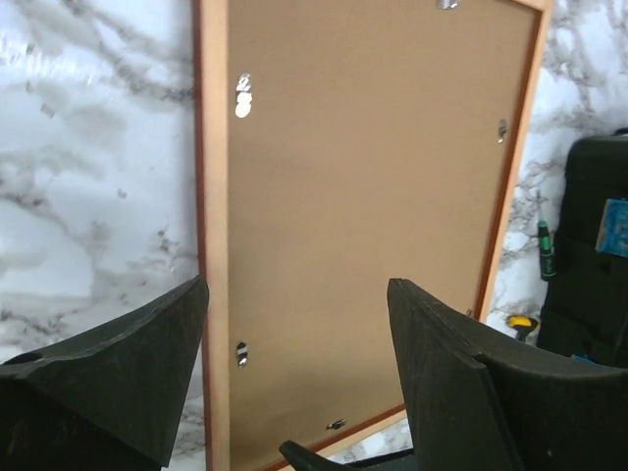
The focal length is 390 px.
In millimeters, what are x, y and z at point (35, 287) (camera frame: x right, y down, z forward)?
(-157, 26, 213)

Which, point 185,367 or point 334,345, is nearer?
point 185,367

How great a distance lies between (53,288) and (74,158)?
0.249ft

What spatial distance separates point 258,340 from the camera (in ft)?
0.989

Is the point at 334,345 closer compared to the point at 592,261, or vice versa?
the point at 334,345

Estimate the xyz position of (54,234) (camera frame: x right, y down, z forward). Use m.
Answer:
(-0.145, -0.003, 0.211)

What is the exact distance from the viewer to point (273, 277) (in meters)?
0.294

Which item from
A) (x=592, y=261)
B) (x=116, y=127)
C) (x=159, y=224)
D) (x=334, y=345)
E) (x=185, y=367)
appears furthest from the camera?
(x=592, y=261)

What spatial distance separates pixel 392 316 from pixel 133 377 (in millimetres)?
90

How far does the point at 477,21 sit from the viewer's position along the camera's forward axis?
0.325m

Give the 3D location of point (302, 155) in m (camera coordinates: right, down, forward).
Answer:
(-0.010, -0.060, 0.273)

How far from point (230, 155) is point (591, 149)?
454 millimetres

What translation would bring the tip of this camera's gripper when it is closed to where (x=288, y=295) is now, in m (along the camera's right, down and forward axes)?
(-0.016, 0.025, 0.156)

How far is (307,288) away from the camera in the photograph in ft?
1.028

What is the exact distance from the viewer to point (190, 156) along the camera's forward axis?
238 mm

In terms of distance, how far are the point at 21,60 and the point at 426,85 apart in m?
0.270

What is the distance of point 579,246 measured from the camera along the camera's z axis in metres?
0.498

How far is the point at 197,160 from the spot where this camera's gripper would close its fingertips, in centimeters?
12.9

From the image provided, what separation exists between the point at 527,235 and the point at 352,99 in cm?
33.7

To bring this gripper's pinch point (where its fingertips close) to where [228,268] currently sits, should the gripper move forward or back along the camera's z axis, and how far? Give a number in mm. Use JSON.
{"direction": "forward", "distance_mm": 122}

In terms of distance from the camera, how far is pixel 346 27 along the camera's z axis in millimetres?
261

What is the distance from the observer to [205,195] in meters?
0.233

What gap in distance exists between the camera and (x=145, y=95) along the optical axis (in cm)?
21.6

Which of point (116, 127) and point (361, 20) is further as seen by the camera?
point (361, 20)

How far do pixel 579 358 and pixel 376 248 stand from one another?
14.90 inches

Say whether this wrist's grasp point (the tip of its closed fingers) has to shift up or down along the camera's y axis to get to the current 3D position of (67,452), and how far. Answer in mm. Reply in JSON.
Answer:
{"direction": "down", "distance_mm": 18}

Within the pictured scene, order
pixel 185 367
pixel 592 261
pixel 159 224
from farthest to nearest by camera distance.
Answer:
pixel 592 261
pixel 159 224
pixel 185 367
